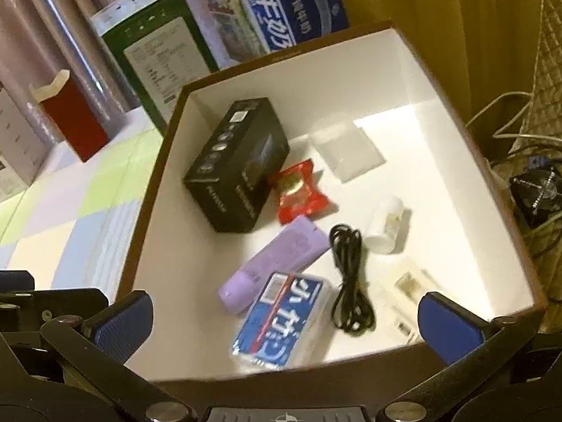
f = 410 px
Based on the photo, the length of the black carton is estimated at 13.5 centimetres.
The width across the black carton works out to 7.7 centimetres.
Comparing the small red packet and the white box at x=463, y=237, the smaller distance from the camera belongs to the white box.
